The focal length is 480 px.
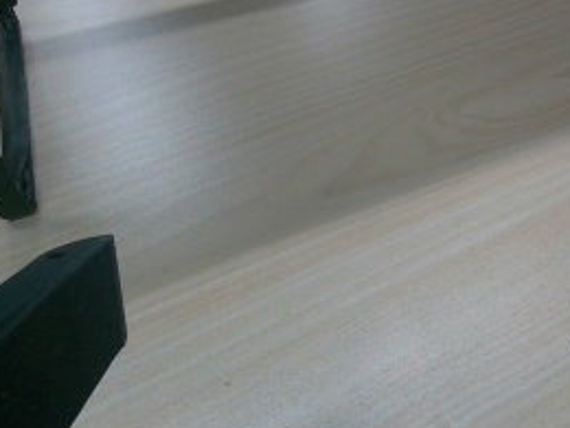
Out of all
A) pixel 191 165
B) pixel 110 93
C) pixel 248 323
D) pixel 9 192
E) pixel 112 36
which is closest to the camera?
pixel 248 323

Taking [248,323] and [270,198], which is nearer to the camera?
[248,323]

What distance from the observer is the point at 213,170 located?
222 millimetres

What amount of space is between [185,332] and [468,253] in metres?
0.110

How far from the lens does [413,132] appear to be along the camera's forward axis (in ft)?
0.759

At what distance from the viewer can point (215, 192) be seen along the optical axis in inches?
8.34

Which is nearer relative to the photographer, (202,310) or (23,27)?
(202,310)

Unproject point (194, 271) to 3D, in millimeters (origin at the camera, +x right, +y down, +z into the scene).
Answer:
(-35, 22, 185)

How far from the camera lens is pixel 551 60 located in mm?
266

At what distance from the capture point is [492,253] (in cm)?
18.1

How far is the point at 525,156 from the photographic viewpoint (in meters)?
0.216

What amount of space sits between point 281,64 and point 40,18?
177 millimetres

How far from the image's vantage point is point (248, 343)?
16.4 cm

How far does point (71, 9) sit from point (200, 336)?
27.6 centimetres

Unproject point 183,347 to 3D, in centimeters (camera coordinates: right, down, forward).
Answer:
(-3.5, 4.6, 16.5)

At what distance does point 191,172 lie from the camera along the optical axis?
0.221 m

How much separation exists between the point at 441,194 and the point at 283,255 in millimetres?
75

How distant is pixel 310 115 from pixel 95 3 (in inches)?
7.88

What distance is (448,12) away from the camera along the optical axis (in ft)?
1.016

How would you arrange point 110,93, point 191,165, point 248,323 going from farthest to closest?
1. point 110,93
2. point 191,165
3. point 248,323

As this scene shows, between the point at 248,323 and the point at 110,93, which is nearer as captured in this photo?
the point at 248,323

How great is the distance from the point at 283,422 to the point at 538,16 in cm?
29.6

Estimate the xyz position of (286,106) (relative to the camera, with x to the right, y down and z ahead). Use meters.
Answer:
(0.001, -0.056, 0.251)
